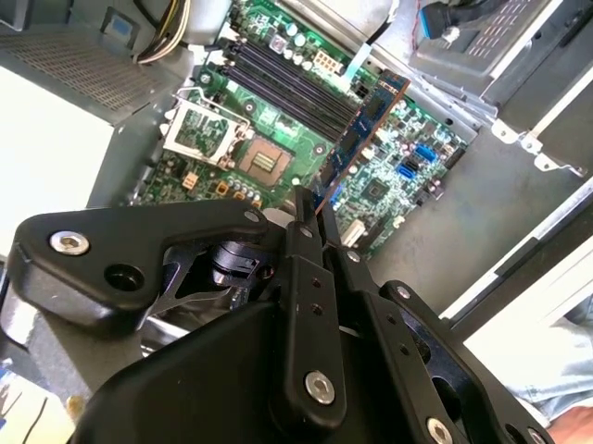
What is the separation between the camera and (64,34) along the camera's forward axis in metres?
0.254

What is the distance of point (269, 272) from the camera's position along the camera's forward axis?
0.378ft

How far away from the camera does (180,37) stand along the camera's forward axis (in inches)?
11.64

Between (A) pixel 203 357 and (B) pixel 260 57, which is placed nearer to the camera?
(A) pixel 203 357

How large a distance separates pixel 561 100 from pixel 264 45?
0.698 ft

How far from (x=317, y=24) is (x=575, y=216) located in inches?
9.24

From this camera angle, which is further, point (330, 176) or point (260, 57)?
point (260, 57)

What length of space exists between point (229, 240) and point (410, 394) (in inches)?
2.45

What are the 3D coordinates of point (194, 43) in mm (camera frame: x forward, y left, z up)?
(304, 85, 149)

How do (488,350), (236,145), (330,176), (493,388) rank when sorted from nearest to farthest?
(493,388) → (330,176) → (236,145) → (488,350)

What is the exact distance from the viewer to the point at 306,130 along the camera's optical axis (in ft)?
1.103

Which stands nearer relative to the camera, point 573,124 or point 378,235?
point 573,124

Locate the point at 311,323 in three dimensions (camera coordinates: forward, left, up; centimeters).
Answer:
(7.8, -0.3, -2.2)

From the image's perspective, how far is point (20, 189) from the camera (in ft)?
0.677

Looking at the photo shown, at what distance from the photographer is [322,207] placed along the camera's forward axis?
0.152m

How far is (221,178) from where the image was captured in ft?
1.175

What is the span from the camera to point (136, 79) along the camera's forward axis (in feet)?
0.866

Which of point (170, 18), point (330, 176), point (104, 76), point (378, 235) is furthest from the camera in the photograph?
point (378, 235)

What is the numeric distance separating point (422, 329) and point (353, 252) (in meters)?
0.037

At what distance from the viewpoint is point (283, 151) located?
34.2 centimetres

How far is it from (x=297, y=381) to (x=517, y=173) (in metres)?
0.288

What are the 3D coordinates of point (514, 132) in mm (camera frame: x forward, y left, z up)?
(194, -117, 48)

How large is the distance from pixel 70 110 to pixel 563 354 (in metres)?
0.958
